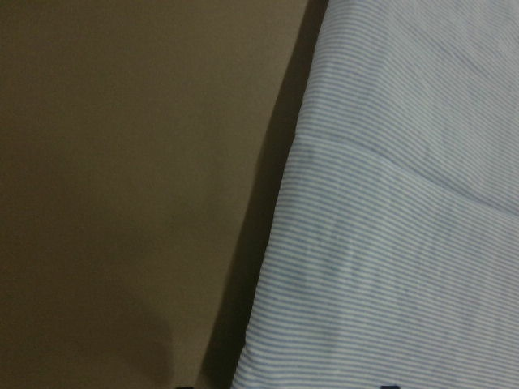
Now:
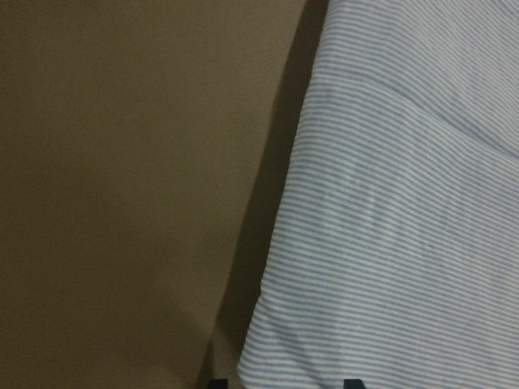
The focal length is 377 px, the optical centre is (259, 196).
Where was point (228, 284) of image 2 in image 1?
[218, 331]
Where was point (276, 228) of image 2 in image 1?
[261, 281]
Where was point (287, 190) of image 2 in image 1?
[271, 245]
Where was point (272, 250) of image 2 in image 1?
[256, 302]
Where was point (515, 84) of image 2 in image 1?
[482, 136]
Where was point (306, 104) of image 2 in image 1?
[290, 162]
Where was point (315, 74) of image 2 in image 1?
[298, 135]
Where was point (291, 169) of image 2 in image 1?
[275, 225]
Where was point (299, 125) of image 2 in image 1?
[283, 181]
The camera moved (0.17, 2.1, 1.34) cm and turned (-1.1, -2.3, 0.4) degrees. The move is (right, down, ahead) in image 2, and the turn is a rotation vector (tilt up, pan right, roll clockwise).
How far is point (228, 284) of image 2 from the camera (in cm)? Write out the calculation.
In image 1: (218, 331)
Lens distortion: small
Corrected for the turn = (218, 331) rotated by (1.1, 2.3, -0.4) degrees = (234, 323)
Parallax in y = 323 - 284 = 39 px
Pixels from centre = 323 - 196 = 127 px
Depth = (focal length * move down - pixels from centre * move ahead) / parallax = (377 * 2.1 - 127 * 1.34) / 39 = (791.7 - 170.18) / 39 = 621.52 / 39 = 15.9 cm
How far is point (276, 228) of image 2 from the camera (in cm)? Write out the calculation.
In image 1: (261, 281)
Lens distortion: small
Corrected for the turn = (261, 281) rotated by (1.1, 2.3, -0.4) degrees = (277, 273)
Parallax in y = 273 - 228 = 45 px
Pixels from centre = 273 - 196 = 77 px
Depth = (focal length * move down - pixels from centre * move ahead) / parallax = (377 * 2.1 - 77 * 1.34) / 45 = (791.7 - 103.18) / 45 = 688.52 / 45 = 15.3 cm
